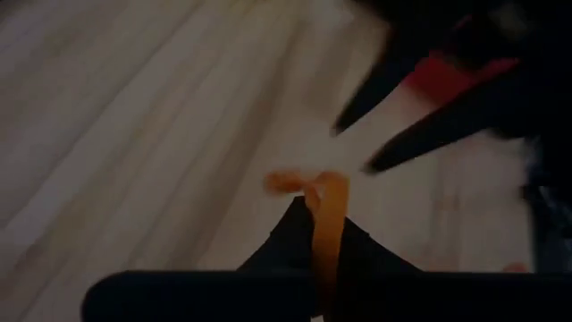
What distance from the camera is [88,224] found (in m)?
0.230

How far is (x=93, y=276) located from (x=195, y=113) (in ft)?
0.560

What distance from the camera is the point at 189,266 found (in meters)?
0.248

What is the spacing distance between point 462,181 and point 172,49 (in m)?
0.437

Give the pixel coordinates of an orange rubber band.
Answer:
(312, 187)

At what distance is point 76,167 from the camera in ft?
0.793

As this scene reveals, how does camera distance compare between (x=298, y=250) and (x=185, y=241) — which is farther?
(x=185, y=241)

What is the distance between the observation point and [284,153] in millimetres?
328

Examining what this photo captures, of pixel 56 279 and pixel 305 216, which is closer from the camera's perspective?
pixel 305 216

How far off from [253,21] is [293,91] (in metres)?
0.114

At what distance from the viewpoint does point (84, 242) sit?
22.5 cm

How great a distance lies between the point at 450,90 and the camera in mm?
434

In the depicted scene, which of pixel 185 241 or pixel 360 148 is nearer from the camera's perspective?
pixel 185 241

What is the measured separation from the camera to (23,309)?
19.8 centimetres

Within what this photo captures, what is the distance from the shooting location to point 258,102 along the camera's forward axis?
0.340 m

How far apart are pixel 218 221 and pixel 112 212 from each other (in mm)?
89

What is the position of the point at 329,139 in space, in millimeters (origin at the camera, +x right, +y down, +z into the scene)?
(51, -30, 361)

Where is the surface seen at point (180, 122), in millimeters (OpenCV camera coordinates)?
(-109, -42, 293)
